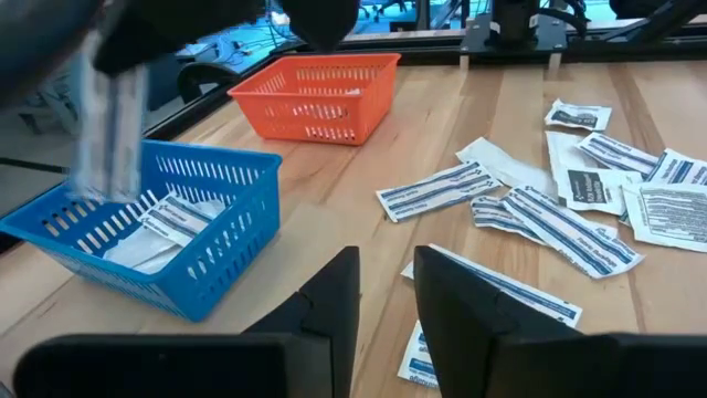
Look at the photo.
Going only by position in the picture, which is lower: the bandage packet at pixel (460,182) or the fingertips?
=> The fingertips.
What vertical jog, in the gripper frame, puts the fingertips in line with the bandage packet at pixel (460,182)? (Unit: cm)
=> Down: 2.5cm.
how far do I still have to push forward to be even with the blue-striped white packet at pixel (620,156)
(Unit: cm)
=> Roughly 16.8cm.
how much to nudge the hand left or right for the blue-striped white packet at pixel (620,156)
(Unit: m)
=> Right: 0.189m.
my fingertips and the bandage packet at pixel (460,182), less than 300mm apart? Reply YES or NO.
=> YES.
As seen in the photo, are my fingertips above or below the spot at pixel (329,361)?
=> Above.
